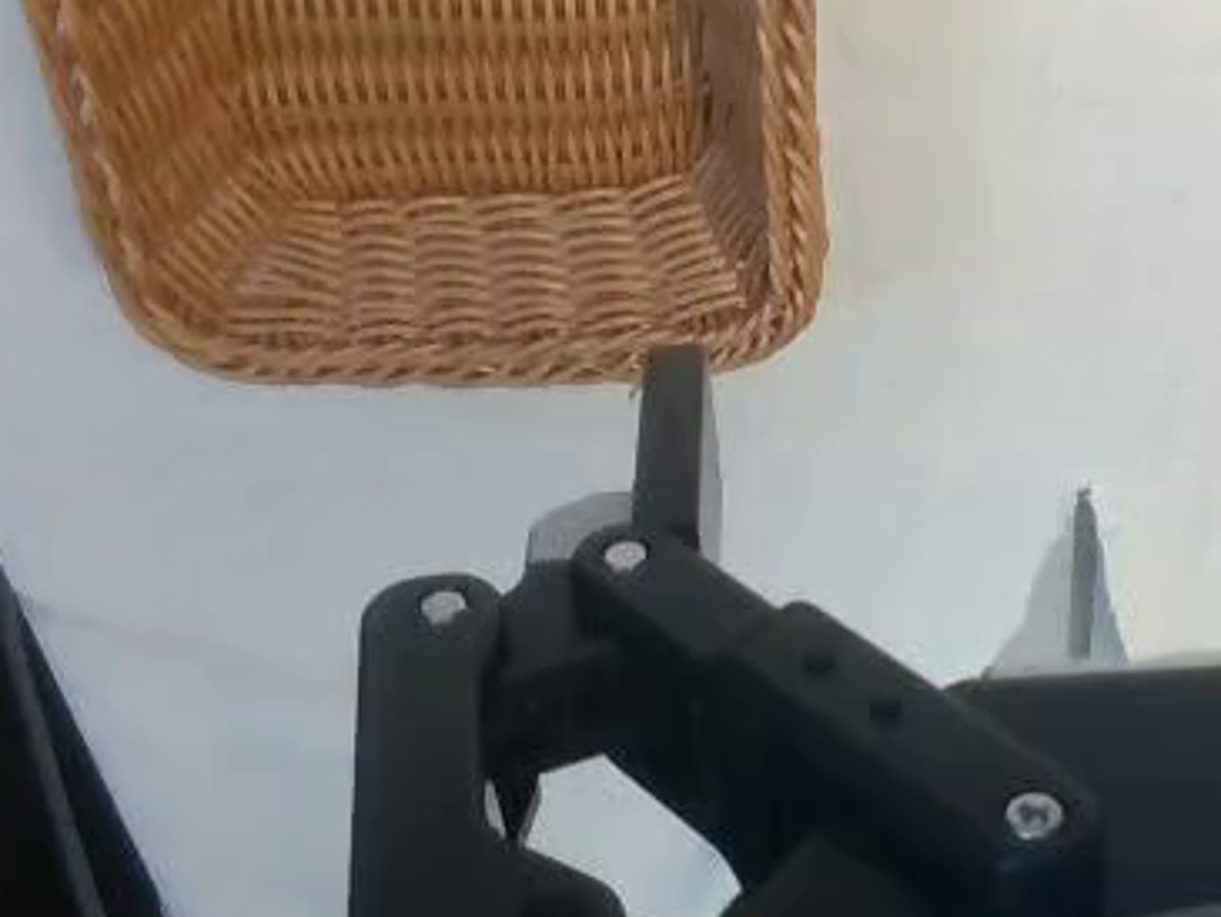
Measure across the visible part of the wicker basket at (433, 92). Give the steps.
Physical size ≈ 18.8 cm
Edge pixels: (55, 95), (811, 95)
Size in the image = 811 - 55 = 756 px
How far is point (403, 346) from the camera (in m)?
0.573
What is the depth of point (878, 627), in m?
0.742
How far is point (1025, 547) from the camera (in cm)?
71.6
